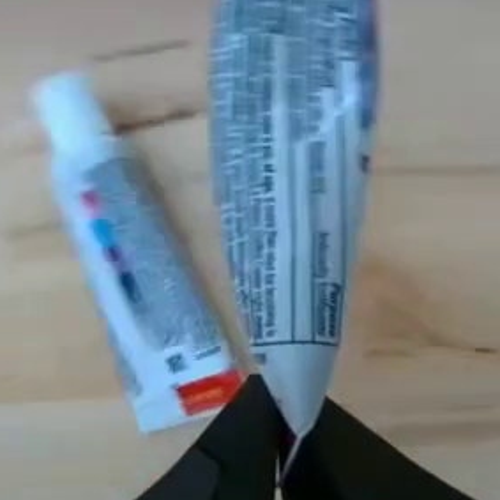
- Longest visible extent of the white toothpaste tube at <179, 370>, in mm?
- ~102 mm
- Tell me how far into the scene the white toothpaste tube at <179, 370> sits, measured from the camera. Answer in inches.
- ~6.2 in
